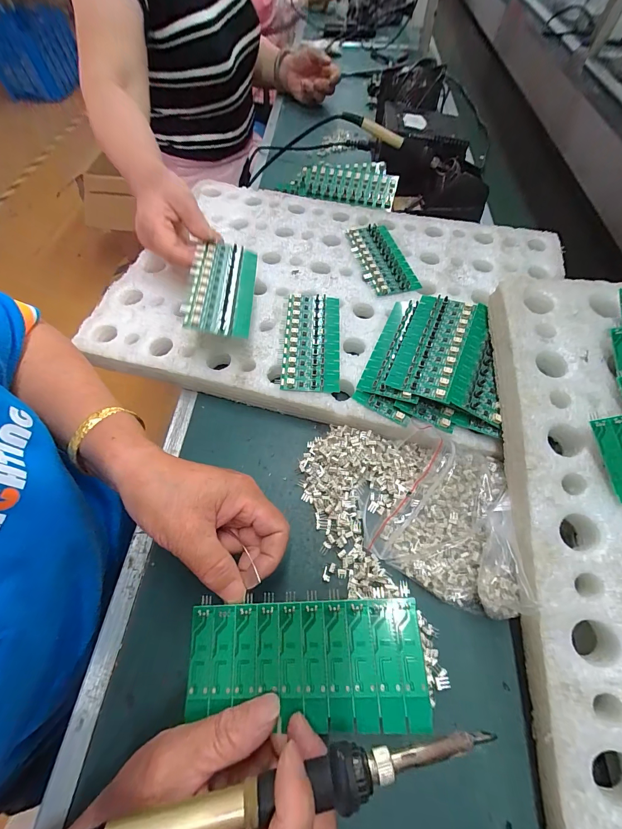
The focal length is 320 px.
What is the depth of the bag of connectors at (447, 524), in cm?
29.0
